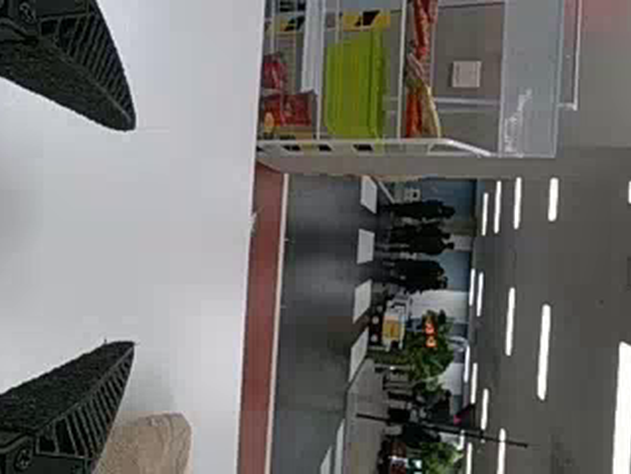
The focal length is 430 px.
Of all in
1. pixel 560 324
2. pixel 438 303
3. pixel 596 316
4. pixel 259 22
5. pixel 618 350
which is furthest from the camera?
pixel 438 303

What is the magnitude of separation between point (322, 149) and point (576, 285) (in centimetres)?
416.1

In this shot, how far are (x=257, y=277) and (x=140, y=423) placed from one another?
2.583 m

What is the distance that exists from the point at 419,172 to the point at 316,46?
1.137m

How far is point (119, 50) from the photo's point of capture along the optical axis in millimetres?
309

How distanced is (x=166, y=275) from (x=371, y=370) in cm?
852.9

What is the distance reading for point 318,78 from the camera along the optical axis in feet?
5.660

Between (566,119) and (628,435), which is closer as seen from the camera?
(566,119)

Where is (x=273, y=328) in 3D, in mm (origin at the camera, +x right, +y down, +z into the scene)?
(-315, 679, 3158)

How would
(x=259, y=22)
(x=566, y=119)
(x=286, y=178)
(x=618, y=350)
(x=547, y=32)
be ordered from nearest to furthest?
(x=259, y=22), (x=547, y=32), (x=566, y=119), (x=286, y=178), (x=618, y=350)

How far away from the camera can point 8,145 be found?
23.1 cm

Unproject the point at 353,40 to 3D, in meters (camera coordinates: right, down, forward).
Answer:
(0.135, -0.693, 1.502)

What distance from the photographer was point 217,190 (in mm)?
470

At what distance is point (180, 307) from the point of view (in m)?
0.411

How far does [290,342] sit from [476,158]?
2.131 meters

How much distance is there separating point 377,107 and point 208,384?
1.270 m

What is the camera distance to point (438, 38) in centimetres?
208.7

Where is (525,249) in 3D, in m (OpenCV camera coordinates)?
(3.648, 0.223, 7.495)

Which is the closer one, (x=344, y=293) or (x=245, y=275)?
(x=245, y=275)

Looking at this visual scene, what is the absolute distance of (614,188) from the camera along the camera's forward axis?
4.116 meters

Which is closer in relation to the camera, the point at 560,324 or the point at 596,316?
the point at 596,316

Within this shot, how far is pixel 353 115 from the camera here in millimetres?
1483

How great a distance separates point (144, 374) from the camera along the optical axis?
0.363 m
